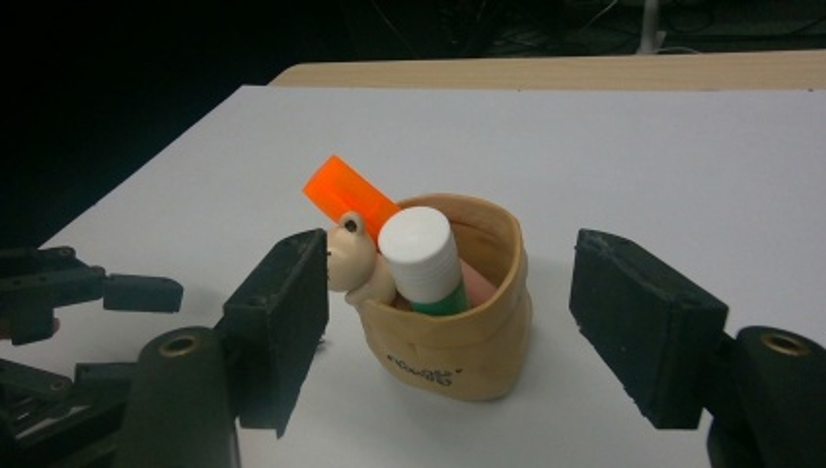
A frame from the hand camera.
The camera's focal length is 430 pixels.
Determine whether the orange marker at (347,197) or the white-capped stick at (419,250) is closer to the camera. The white-capped stick
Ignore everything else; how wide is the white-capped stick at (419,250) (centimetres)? 2.3 cm
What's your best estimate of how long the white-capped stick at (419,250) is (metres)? 0.042 m
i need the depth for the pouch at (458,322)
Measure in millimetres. 153 mm
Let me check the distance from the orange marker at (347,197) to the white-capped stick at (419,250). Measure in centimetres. 4.7 cm
